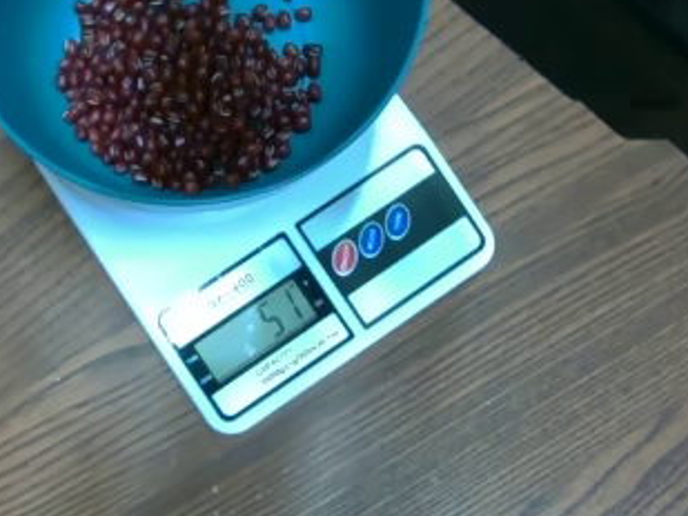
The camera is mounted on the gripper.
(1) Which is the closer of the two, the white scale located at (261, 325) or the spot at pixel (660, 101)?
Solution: spot at pixel (660, 101)
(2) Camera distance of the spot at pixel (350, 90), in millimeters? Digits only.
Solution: 304
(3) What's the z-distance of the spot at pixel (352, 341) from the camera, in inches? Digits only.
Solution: 12.5
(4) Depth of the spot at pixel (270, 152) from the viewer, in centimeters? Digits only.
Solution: 30.0
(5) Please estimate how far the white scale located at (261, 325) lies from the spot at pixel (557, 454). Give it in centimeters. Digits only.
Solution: 14.6
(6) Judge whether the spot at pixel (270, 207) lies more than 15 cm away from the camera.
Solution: yes
